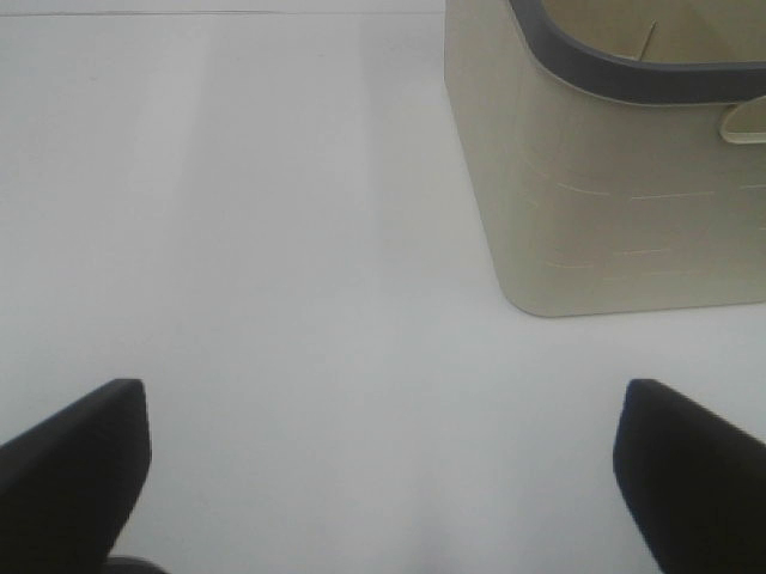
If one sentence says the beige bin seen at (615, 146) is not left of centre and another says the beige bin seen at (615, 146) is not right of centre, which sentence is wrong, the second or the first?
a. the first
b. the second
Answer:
b. the second
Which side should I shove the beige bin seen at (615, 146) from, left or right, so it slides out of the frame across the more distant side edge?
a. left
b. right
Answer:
b. right
